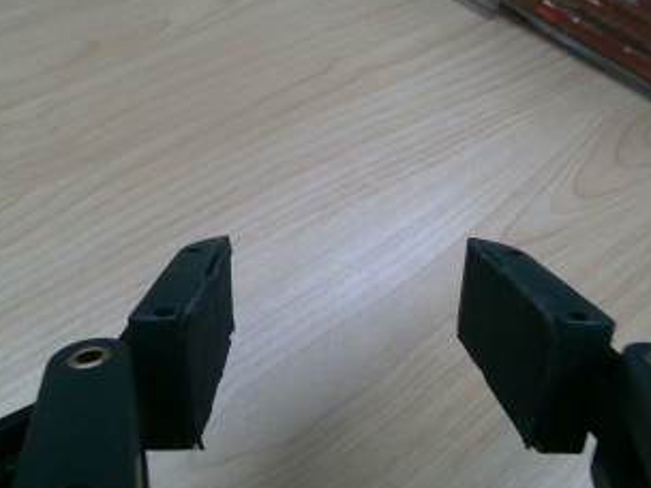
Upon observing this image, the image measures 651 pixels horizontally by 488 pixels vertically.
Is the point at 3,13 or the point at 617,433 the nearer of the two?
the point at 617,433

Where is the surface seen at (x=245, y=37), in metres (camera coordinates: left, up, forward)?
(0.045, 0.114, 0.255)

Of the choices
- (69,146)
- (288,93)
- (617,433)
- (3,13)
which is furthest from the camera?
(3,13)

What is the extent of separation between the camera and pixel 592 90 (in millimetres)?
235

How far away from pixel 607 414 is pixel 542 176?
15.0 cm

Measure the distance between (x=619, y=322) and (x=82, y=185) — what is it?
20.7cm

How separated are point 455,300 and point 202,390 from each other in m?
0.106

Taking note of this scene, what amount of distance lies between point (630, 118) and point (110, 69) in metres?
0.256

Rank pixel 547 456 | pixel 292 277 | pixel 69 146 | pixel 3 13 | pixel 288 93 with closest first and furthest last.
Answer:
pixel 547 456 < pixel 292 277 < pixel 69 146 < pixel 288 93 < pixel 3 13

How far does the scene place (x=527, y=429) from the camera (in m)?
0.077

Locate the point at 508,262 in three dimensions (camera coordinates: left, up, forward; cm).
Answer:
(-3.5, -0.3, 9.0)

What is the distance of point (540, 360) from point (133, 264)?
0.454 ft

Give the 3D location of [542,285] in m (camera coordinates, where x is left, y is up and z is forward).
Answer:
(-0.037, -0.007, 0.081)

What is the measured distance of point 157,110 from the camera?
21.6cm

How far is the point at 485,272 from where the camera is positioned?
0.302ft

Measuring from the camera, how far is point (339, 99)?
225 millimetres

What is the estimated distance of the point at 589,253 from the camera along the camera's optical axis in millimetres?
176

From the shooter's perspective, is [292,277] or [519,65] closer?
[292,277]

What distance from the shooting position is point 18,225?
173 mm

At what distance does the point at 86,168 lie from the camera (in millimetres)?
193

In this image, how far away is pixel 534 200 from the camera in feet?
0.626

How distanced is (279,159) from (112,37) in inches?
5.38

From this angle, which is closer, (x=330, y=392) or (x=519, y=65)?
(x=330, y=392)
